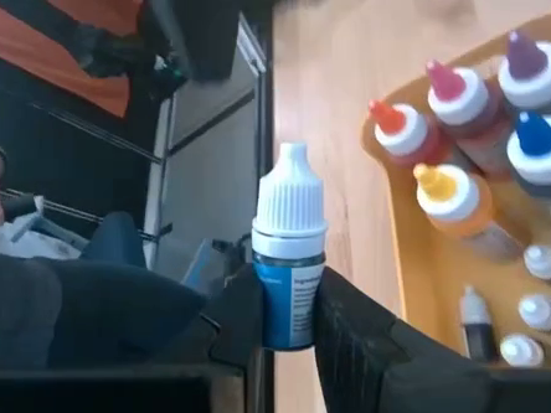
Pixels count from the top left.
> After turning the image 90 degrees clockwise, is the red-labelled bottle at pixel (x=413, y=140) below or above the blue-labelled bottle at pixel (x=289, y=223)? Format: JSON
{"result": "below"}
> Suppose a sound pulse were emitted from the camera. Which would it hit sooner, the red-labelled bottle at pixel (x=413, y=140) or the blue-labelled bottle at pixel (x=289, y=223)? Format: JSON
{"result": "the blue-labelled bottle"}
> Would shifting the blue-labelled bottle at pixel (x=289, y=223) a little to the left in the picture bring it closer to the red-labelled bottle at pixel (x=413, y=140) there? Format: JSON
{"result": "no"}
